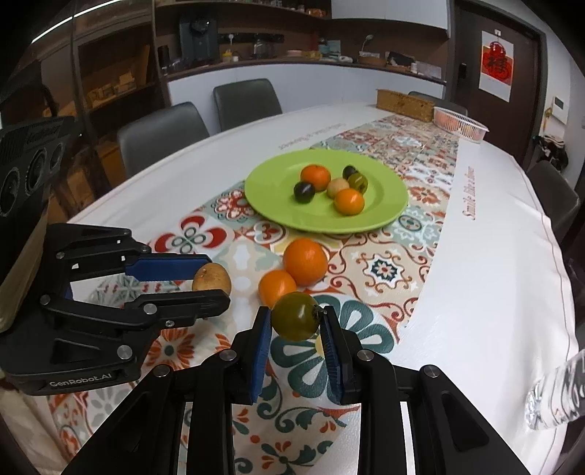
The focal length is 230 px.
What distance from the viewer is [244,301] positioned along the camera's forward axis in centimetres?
19.0

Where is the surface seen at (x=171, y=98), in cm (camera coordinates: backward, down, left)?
(-73.3, -69.4, 56.5)

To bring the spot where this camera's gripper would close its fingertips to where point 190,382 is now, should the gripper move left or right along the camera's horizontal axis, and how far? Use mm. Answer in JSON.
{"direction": "left", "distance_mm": 40}

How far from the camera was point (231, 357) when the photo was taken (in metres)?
0.076

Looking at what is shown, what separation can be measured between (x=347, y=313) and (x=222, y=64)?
1262 mm

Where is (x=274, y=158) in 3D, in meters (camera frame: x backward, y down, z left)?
(-0.346, -0.152, 0.036)

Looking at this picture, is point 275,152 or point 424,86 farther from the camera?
point 424,86

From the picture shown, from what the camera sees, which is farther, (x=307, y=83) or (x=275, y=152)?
(x=307, y=83)

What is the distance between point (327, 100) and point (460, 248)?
1794 mm

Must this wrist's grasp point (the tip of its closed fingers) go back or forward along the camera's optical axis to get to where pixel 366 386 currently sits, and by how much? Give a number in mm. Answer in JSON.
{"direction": "back", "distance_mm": 64}

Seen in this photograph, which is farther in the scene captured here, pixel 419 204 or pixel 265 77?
pixel 265 77

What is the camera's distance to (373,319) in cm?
17.3

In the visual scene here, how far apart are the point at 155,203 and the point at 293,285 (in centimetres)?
29.2

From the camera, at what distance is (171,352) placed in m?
0.154

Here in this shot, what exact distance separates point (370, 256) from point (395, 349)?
0.323ft

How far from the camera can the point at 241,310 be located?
0.604ft

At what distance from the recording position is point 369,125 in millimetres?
585

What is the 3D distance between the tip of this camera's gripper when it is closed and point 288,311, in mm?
16

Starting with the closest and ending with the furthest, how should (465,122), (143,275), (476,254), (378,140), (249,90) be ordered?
1. (143,275)
2. (476,254)
3. (378,140)
4. (465,122)
5. (249,90)

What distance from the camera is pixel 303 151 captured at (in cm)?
36.2

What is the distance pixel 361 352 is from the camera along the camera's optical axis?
7.9 centimetres

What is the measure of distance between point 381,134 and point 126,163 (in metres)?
0.897

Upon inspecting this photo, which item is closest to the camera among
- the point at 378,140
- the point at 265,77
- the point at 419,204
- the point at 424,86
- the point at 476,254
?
the point at 476,254

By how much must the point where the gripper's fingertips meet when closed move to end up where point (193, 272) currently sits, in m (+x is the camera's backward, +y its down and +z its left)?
(-0.015, -0.022, 0.072)

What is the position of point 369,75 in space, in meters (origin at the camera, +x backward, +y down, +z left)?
(-1.409, -1.494, -0.627)

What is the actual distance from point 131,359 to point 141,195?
1.285 feet

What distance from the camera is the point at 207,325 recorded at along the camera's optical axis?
0.173 metres
